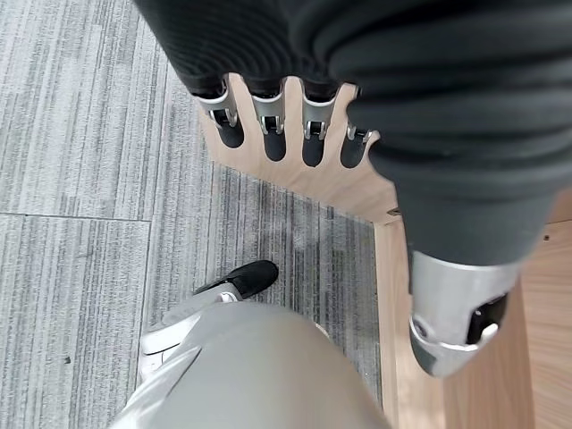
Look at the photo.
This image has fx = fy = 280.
> Which is further off, point column 5, row 347 or point column 482, row 155?
point column 5, row 347
> Which is further off, point column 67, row 18 or point column 90, row 347?
point column 67, row 18
> Which is further off, point column 267, row 189 or point column 441, row 318?
point column 267, row 189
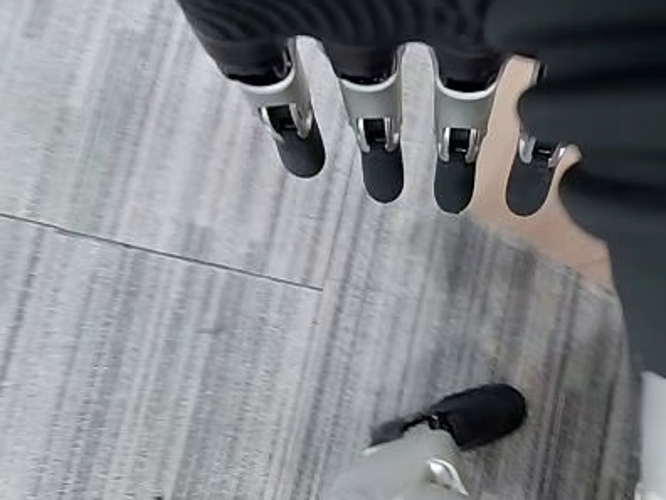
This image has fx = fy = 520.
> Which is further off, point column 298, row 302 or point column 658, row 403?
point column 298, row 302
> Which is further off, point column 248, row 0 or point column 192, row 130?
point column 192, row 130
> Which is further off, point column 613, row 403 or point column 606, row 187?
point column 613, row 403
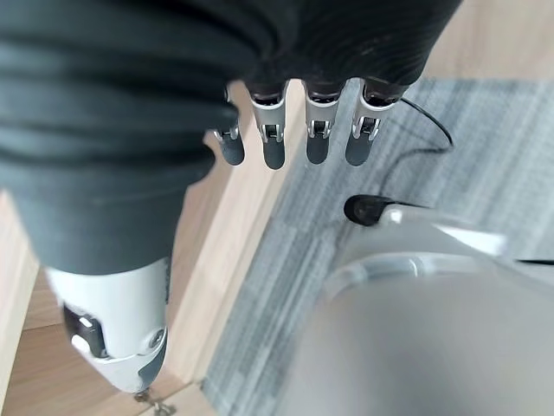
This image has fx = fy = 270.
> Which is further off, point column 336, row 162 or point column 544, row 317?
point column 336, row 162
> Which is further off, point column 351, row 45 or point column 503, row 200?
point column 503, row 200
> Which is further off, point column 437, row 22 or point column 260, row 208?
point column 260, row 208
